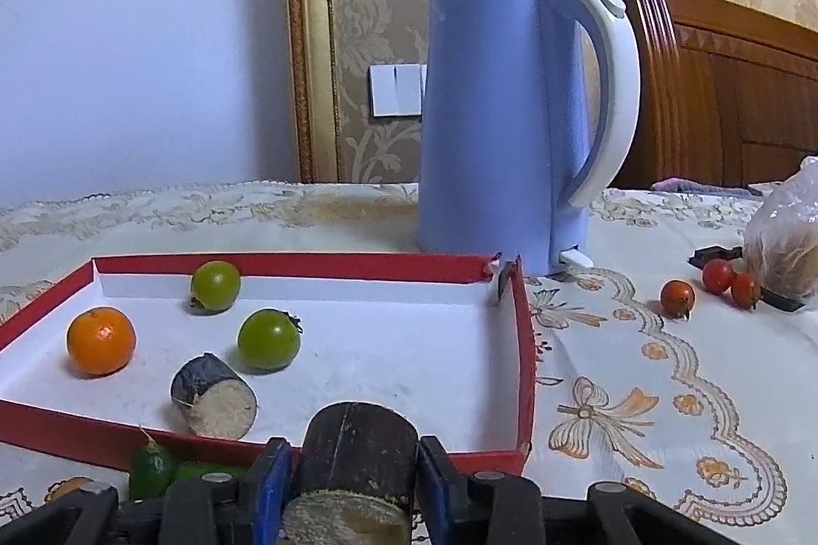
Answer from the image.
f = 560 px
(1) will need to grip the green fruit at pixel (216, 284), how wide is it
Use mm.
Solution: roughly 35 mm
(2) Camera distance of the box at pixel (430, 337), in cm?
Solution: It's roughly 33.5 cm from the lens.
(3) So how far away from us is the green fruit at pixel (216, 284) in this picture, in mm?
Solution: Estimated at 368 mm.
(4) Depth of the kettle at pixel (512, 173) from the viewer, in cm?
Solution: Depth: 38.6 cm.
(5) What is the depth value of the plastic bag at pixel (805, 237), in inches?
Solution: Estimated at 11.9 in.
